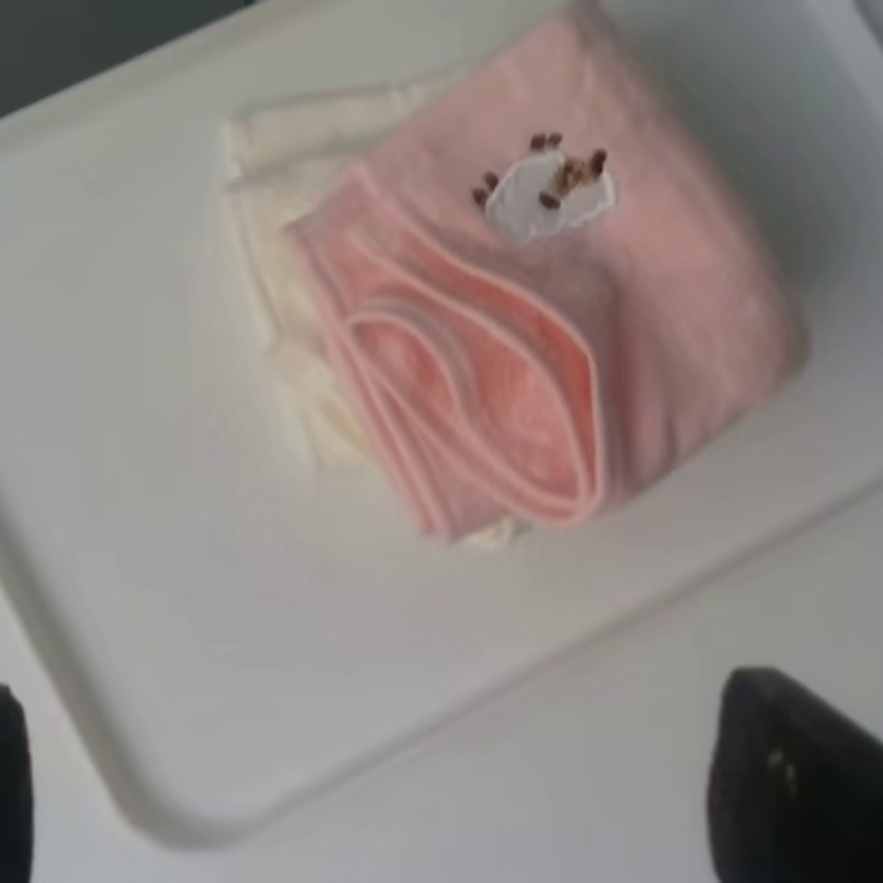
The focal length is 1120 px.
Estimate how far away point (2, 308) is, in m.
0.388
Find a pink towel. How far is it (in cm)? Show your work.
Pixel: (532, 368)
Opposite edges: (408, 127), (659, 477)
Size in pixels = √((659 - 408)² + (477 - 127)²) = 431 px
Physical size ≈ 12.7 cm
Depth = focal length · physical size / size in pixels = 1120 · 12.7 / 431 = 33.0 cm
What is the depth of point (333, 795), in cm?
37.6
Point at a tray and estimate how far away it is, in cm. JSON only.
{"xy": [247, 630], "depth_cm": 38.1}
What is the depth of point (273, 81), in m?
0.409
